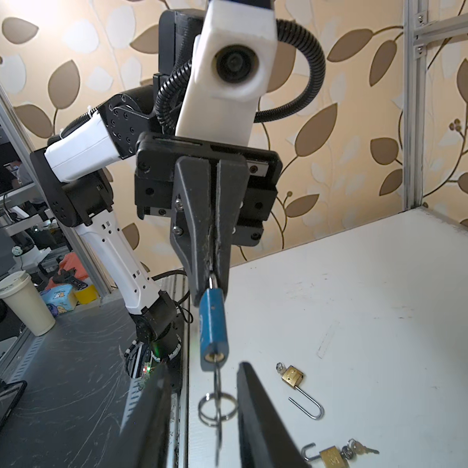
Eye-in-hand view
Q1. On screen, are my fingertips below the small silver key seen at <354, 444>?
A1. no

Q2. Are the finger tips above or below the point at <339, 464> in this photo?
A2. above

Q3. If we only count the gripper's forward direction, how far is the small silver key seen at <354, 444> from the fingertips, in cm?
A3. approx. 13.4 cm

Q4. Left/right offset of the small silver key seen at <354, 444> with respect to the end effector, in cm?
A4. 21.1 cm to the right

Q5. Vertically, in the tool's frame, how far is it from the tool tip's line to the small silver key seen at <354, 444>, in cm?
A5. 32.9 cm down

